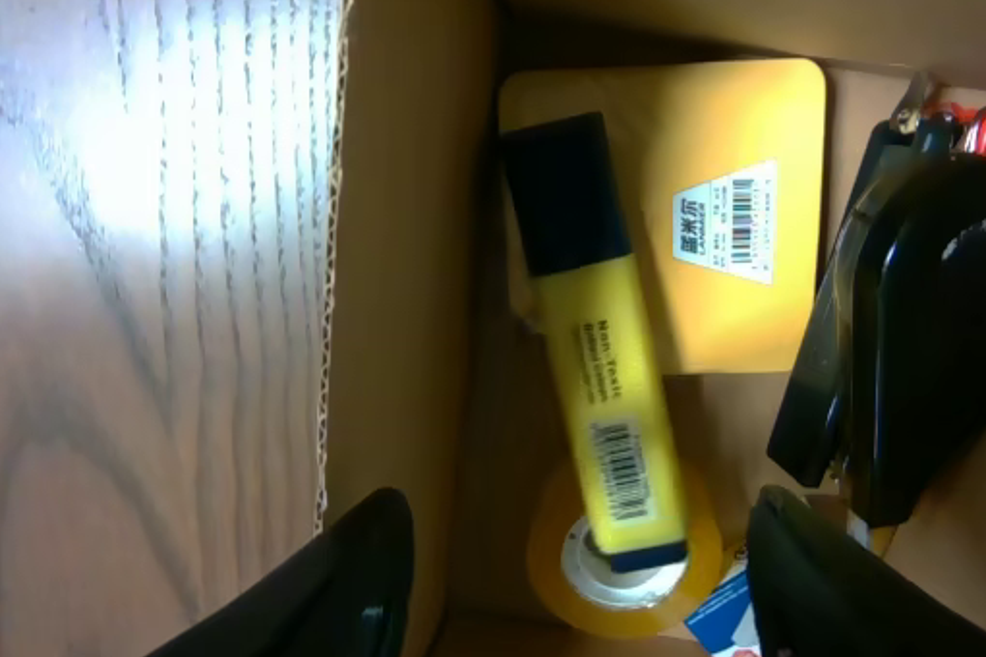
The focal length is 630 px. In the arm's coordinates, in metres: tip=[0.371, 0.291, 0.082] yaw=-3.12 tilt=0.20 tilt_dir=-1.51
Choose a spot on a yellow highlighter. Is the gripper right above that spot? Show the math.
Yellow highlighter: pixel (590, 350)
Spot straight below the gripper: (577, 385)
Error right in the image ≈ 0.003 m
Error up in the image ≈ 0.009 m
Image right, in the arm's axes = (cos(yaw), sin(yaw)) = (cos(-3.12), sin(-3.12)) = (-1.000, -0.022)
Image up, in the arm's axes = (-sin(yaw), cos(yaw)) = (0.022, -1.000)
Move = error right × image right + error up × image up = 0.003 × (-1.000, -0.022) + 0.009 × (0.022, -1.000) = (-0.003, -0.009) m
Goal = tip + move = (0.371, 0.291) + (-0.003, -0.009) = (0.368, 0.282) m
Distance to move = √((-0.003)² + (-0.009)²) = 0.009 m
Lined up (within 0.02 m)? 0.009 < 0.02, so yes
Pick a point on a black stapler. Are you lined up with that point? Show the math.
Black stapler: pixel (928, 331)
Spot straight below the gripper: (577, 385)
Error right in the image ≈ 0.073 m
Error up in the image ≈ 0.021 m
Image right, in the arm's axes = (cos(yaw), sin(yaw)) = (cos(-3.12), sin(-3.12)) = (-1.000, -0.022)
Image up, in the arm's axes = (-sin(yaw), cos(yaw)) = (0.022, -1.000)
Move = error right × image right + error up × image up = 0.073 × (-1.000, -0.022) + 0.021 × (0.022, -1.000) = (-0.073, -0.023) m
Goal = tip + move = (0.371, 0.291) + (-0.073, -0.023) = (0.298, 0.268) m
Distance to move = √((-0.073)² + (-0.023)²) = 0.077 m
Lined up (within 0.02 m)? 0.077 ≥ 0.02, so no
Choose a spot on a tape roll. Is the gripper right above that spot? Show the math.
Tape roll: pixel (559, 592)
Spot straight below the gripper: (577, 385)
Error right in the image ≈ -0.004 m
Error up in the image ≈ -0.067 m
Image right, in the arm's axes = (cos(yaw), sin(yaw)) = (cos(-3.12), sin(-3.12)) = (-1.000, -0.022)
Image up, in the arm's axes = (-sin(yaw), cos(yaw)) = (0.022, -1.000)
Move = error right × image right + error up × image up = -0.004 × (-1.000, -0.022) + (-0.067) × (0.022, -1.000) = (0.003, 0.067) m
Goal = tip + move = (0.371, 0.291) + (0.003, 0.067) = (0.374, 0.358) m
Distance to move = √(0.003² + 0.067²) = 0.067 m
Lined up (within 0.02 m)? 0.067 ≥ 0.02, so no
